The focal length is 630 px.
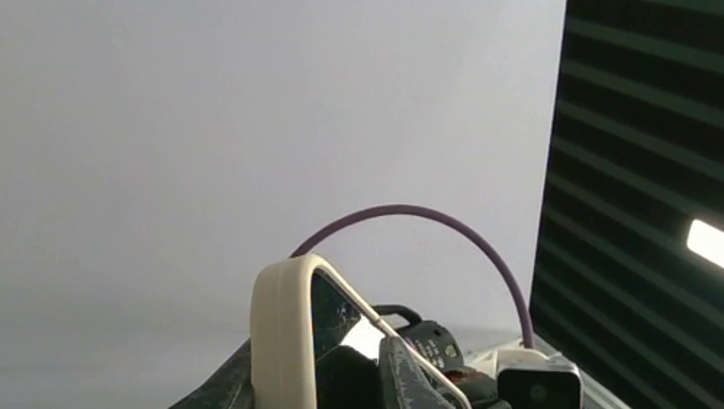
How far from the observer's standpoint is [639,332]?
9.055 feet

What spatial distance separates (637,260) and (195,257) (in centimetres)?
244.5

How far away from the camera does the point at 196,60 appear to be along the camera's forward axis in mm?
648

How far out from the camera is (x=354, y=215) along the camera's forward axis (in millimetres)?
793

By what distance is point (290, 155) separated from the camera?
73.0cm

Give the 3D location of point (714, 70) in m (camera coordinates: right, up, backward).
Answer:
(1.293, 0.490, -2.306)

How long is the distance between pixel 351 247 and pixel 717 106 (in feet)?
6.734

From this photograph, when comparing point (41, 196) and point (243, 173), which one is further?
point (243, 173)

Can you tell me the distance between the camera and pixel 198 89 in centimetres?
65.9

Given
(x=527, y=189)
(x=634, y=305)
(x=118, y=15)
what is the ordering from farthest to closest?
(x=634, y=305) → (x=527, y=189) → (x=118, y=15)

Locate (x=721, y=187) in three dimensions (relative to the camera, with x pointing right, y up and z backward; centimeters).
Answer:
(134.5, 6.1, -232.7)

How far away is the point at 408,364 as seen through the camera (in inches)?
4.61

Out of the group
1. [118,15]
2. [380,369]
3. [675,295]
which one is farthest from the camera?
[675,295]

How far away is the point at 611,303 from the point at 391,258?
2332 mm

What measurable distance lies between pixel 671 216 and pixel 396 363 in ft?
8.918

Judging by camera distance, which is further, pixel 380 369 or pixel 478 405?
pixel 478 405

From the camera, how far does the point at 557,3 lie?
0.816 meters

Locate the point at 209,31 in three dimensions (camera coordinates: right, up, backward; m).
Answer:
(-0.155, 0.176, -0.644)

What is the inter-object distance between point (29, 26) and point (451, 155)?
0.504 meters

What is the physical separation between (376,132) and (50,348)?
1.482ft

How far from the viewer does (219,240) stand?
730 mm

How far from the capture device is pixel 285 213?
0.755m

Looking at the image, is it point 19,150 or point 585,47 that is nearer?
point 19,150
